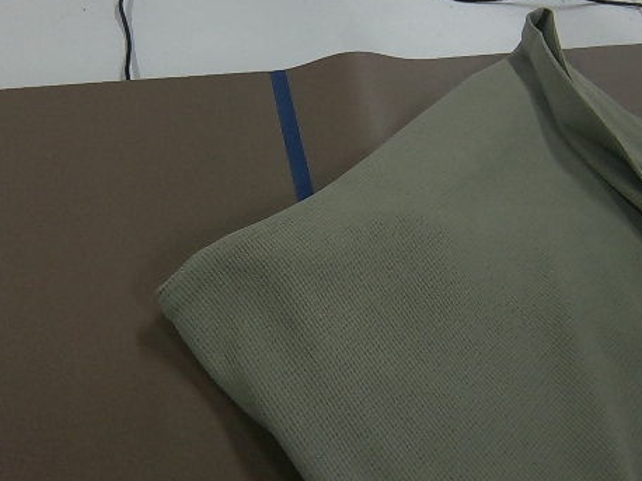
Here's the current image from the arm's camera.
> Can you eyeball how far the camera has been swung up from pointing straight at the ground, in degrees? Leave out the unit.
30
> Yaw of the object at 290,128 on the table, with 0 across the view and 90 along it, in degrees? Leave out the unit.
78
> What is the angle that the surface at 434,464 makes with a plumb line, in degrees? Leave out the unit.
90
